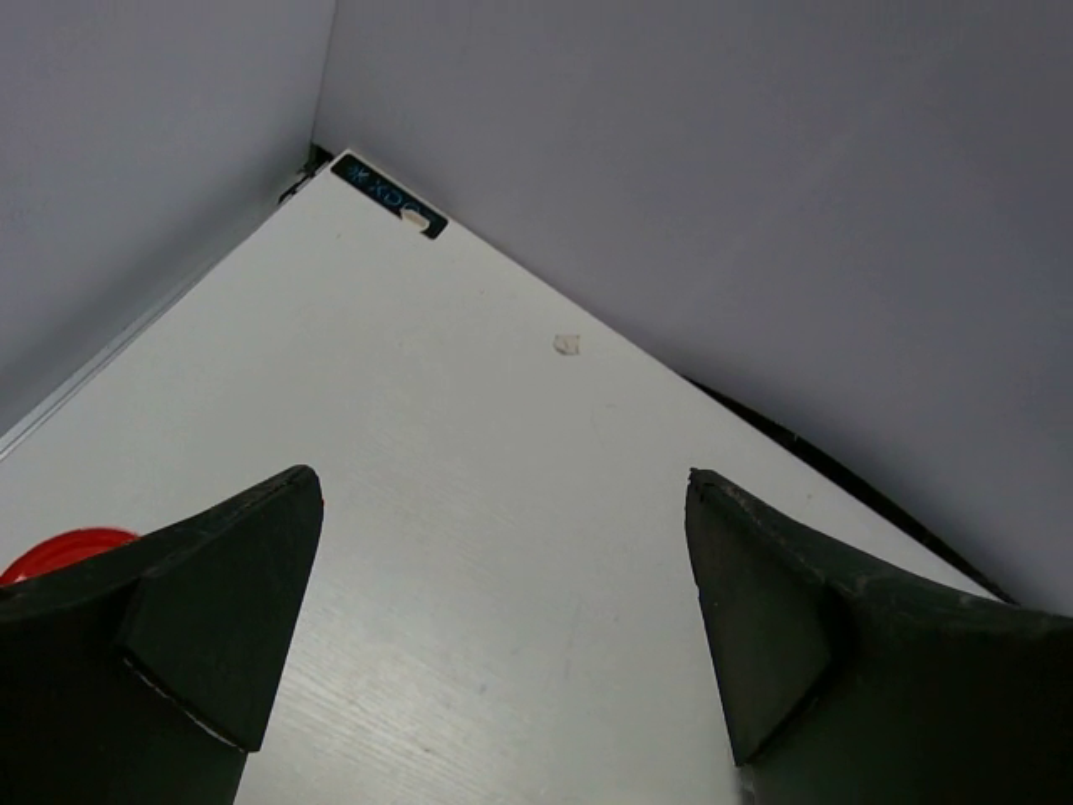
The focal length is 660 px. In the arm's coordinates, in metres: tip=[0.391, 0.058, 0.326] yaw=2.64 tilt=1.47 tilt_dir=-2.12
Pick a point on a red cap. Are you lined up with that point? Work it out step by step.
Red cap: pixel (31, 560)
Spot straight below the gripper: (278, 694)
Gap right in the picture: about -0.117 m
Gap up in the picture: about 0.018 m
Picture right, in the arm's axes = (cos(yaw), sin(yaw)) = (cos(2.64), sin(2.64)) = (-0.877, 0.481)
Picture up, in the arm's axes = (-sin(yaw), cos(yaw)) = (-0.481, -0.877)
Move = gap right * picture right + gap up * picture up = -0.117 * (-0.877, 0.481) + 0.018 * (-0.481, -0.877) = (0.094, -0.072) m
Target = tip + move = (0.391, 0.058) + (0.094, -0.072) = (0.485, -0.014) m
Length of the move = sqrt(0.094^2 + (-0.072)^2) = 0.118 m
Lined up (within 0.02 m)? 0.118 >= 0.02, so no
